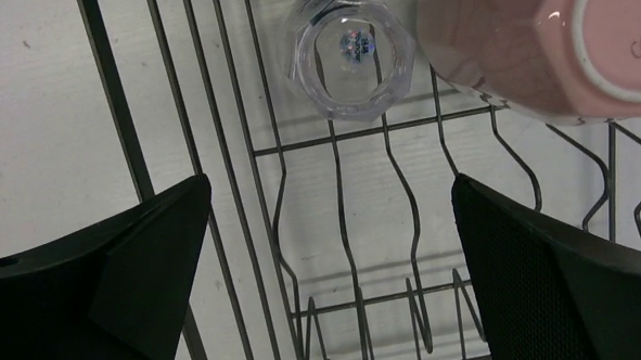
Swinging the camera to the left, is the cup near (543,23) lost from view earlier or later than the middle of the current shot?
earlier
I want to add a text label beside the cup near (543,23) on its side away from the gripper. Should it go to the left or right of the cup near (543,23)?
right
